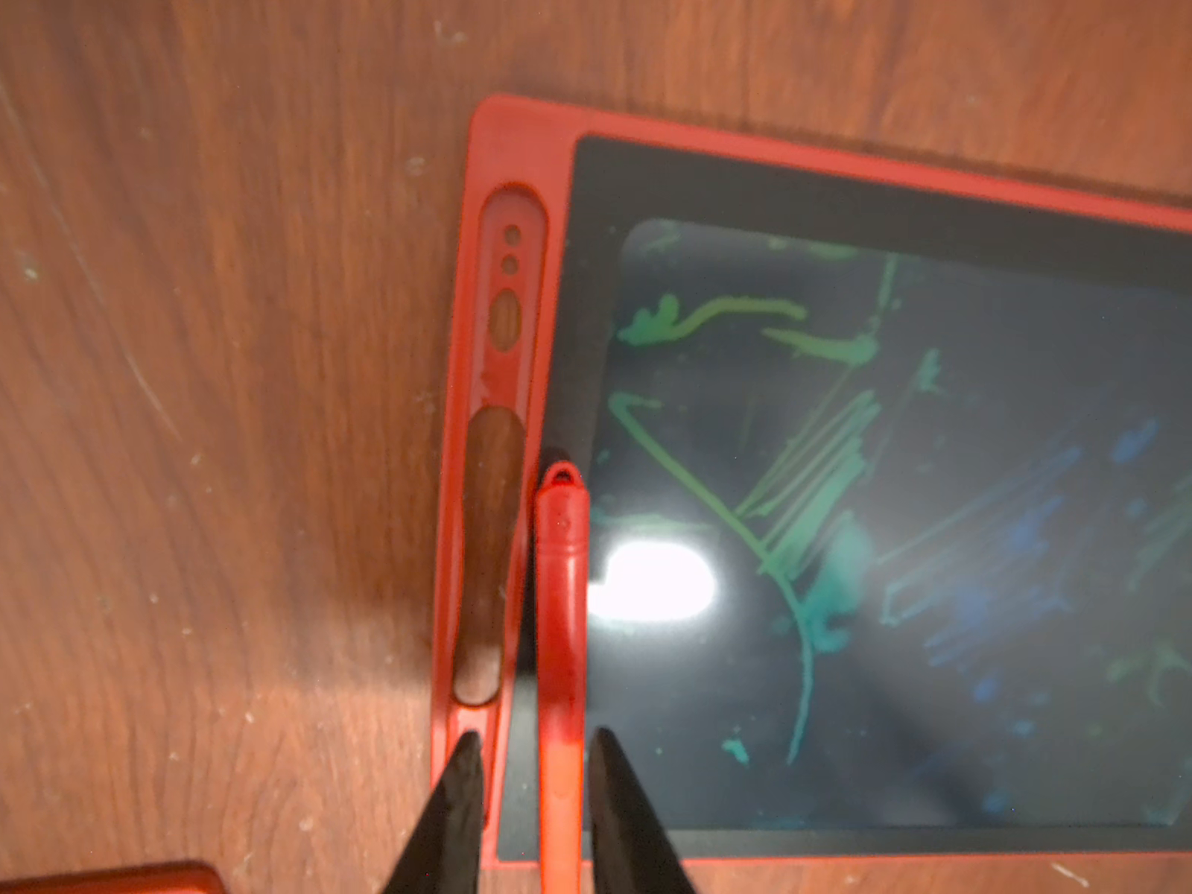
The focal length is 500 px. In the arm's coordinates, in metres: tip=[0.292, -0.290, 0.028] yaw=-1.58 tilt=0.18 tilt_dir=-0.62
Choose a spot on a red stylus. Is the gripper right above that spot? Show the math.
Red stylus: pixel (560, 619)
Spot straight below the gripper: (542, 742)
Offset right in the picture ≈ 0.004 m
Offset up in the picture ≈ 0.025 m
Picture right, in the arm's axes = (cos(yaw), sin(yaw)) = (cos(-1.58), sin(-1.58)) = (-0.009, -1.000)
Picture up, in the arm's axes = (-sin(yaw), cos(yaw)) = (1.000, -0.009)
Move = offset right * picture right + offset up * picture up = 0.004 * (-0.009, -1.000) + 0.025 * (1.000, -0.009) = (0.025, -0.004) m
Goal = tip + move = (0.292, -0.290) + (0.025, -0.004) = (0.317, -0.294) m
Distance to move = sqrt(0.025^2 + (-0.004)^2) = 0.025 m
Lined up (within 0.02 m)? 0.025 >= 0.02, so no
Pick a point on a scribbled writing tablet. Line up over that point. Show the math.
Scribbled writing tablet: pixel (919, 542)
Spot straight below the gripper: (542, 742)
Offset right in the picture ≈ 0.076 m
Offset up in the picture ≈ 0.032 m
Picture right, in the arm's axes = (cos(yaw), sin(yaw)) = (cos(-1.58), sin(-1.58)) = (-0.009, -1.000)
Picture up, in the arm's axes = (-sin(yaw), cos(yaw)) = (1.000, -0.009)
Move = offset right * picture right + offset up * picture up = 0.076 * (-0.009, -1.000) + 0.032 * (1.000, -0.009) = (0.031, -0.076) m
Goal = tip + move = (0.292, -0.290) + (0.031, -0.076) = (0.323, -0.366) m
Distance to move = sqrt(0.031^2 + (-0.076)^2) = 0.082 m
Lined up to begin with (within 0.02 m)? 0.082 >= 0.02, so no
